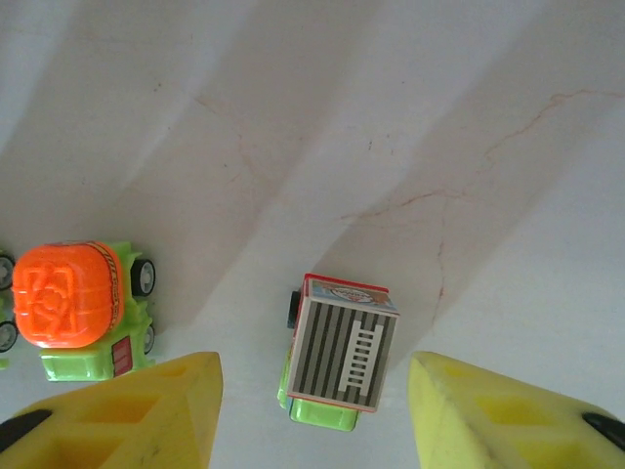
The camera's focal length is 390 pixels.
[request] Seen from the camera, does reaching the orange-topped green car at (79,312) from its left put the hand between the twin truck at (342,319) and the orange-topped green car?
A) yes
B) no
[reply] B
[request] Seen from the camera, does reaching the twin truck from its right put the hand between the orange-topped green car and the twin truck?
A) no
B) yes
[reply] A
